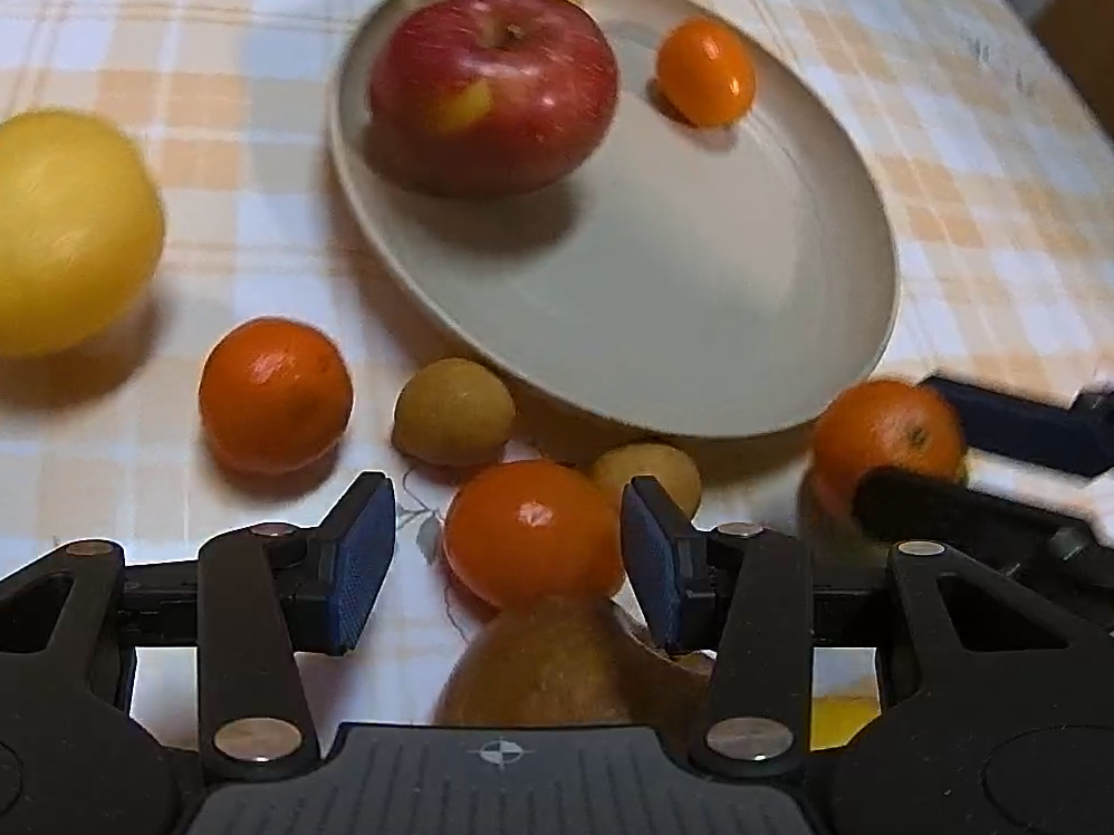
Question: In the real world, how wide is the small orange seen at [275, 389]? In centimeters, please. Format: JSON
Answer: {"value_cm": 3.5}

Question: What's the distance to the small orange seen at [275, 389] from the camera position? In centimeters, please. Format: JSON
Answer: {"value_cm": 17.3}

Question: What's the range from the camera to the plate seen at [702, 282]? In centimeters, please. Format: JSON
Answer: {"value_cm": 26.4}

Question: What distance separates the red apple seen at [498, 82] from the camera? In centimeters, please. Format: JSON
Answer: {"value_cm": 20.9}

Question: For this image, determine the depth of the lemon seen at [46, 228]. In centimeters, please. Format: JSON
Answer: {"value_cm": 15.6}

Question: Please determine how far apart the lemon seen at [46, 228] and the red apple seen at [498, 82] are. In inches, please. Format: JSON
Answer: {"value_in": 4.6}

